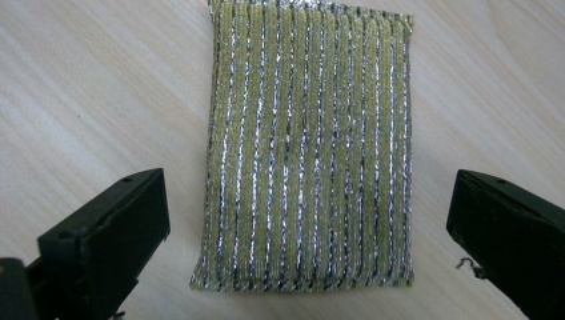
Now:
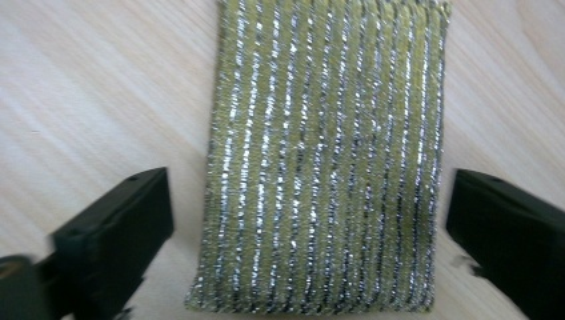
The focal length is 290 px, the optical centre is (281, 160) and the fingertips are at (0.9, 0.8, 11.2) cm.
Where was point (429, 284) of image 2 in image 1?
[407, 258]
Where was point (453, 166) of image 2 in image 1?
[422, 152]
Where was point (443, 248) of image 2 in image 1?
[417, 223]
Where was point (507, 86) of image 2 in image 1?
[485, 81]
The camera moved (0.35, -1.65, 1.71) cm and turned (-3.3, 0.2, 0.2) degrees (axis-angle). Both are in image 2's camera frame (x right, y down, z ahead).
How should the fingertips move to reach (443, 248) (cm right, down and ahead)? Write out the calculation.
In image 1: (417, 223)
Lens distortion: small
Without the rotation = (417, 223) rotated by (3.3, -0.2, -0.2) degrees = (415, 205)
Shift in y = 205 − 248 = -43 px
Pixels from centre = 205 − 160 = 45 px
Depth = (focal length × move down − pixels from centre × move ahead) / shift = (290 × (-1.65) − 45 × 1.71) / (-43) = (-478.5 − 76.95) / (-43) = -555.45 / (-43) = 12.9 cm
Right of the camera = (x − centre x) × depth / focal length = (443 − 281) × 12.9 / 290 = 7.2 cm
Down from the camera = (y − centre y) × depth / focal length = (248 − 160) × 12.9 / 290 = 3.9 cm
From the fingertips = (right, down, depth) − fingertips = (7.2, 3.9, 12.9) − (0.9, 0.8, 11.2) = (6.3, 3.1, 1.7) cm
Would closing now pinch that exact spot? no
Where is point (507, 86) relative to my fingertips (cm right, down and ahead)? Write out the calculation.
In image 1: (485, 81)
Lens distortion: small
Without the rotation = (485, 81) rotated by (3.3, -0.2, -0.2) degrees = (487, 62)
Shift in y = 62 − 86 = -24 px
Pixels from centre = 62 − 160 = -98 px
Depth = (focal length × move down − pixels from centre × move ahead) / shift = (290 × (-1.65) − (-98) × 1.71) / (-24) = (-478.5 − (-167.58)) / (-24) = -310.92 / (-24) = 13.0 cm
Right of the camera ≈ 10.3 cm
Down from the camera ≈ -3.4 cm
From the fingertips = (right, down, depth) − fingertips = (10.3, -3.4, 13.0) − (0.9, 0.8, 11.2) = (9.4, -4.2, 1.8) cm
Would closing now pinch that exact spot? no
